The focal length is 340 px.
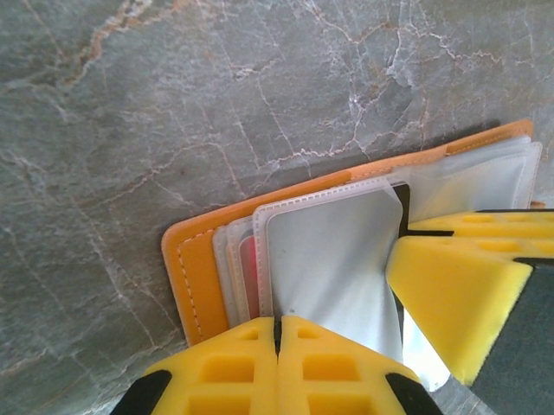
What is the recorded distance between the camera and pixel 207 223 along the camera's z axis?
0.273 ft

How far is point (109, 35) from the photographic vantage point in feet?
0.209

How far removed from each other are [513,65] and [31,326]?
18.5 centimetres

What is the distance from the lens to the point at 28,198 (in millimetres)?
64

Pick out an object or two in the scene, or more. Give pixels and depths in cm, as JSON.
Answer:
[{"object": "card holder", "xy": [195, 268], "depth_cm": 8.4}, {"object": "grey marbled table", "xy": [173, 104], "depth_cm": 7.3}]

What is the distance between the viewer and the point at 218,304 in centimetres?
8.9

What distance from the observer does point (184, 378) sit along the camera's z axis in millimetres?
61

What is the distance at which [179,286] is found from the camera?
0.273ft

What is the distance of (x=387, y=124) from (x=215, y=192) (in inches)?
2.42

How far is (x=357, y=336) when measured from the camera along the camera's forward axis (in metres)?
0.117

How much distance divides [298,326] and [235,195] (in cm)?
3.6

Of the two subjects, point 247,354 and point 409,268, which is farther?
point 409,268

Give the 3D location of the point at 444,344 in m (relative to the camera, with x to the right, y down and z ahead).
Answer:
(0.046, 0.036, 0.090)

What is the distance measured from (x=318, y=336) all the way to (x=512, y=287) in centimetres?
4.6

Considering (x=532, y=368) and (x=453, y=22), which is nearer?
(x=532, y=368)

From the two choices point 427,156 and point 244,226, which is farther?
point 427,156

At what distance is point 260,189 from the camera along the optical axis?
3.57 inches

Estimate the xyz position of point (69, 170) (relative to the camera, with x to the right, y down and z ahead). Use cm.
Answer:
(-4.0, -0.7, 6.6)
